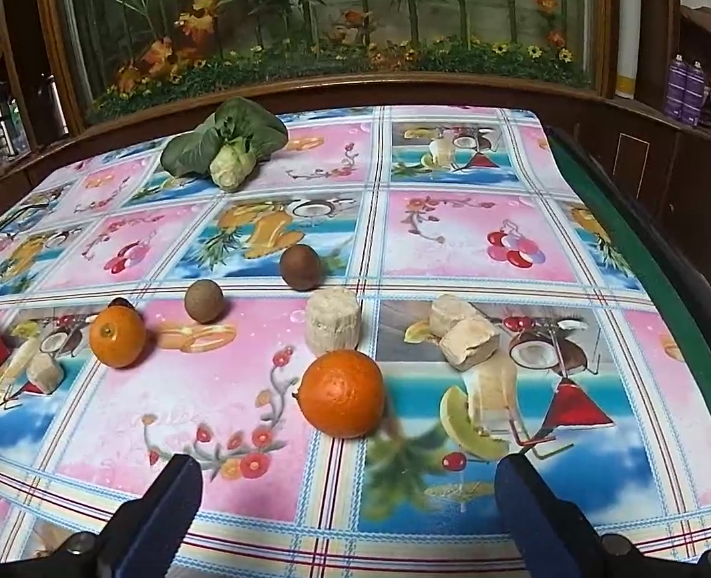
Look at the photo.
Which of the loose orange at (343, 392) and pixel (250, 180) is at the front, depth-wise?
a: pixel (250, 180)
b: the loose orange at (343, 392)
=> b
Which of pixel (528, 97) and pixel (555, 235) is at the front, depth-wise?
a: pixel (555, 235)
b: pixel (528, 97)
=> a
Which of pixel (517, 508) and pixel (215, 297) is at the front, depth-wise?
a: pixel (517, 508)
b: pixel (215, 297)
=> a
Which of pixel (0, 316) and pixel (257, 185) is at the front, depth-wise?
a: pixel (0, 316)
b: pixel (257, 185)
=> a
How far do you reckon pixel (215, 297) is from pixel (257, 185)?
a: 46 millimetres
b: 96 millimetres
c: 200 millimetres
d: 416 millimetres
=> c
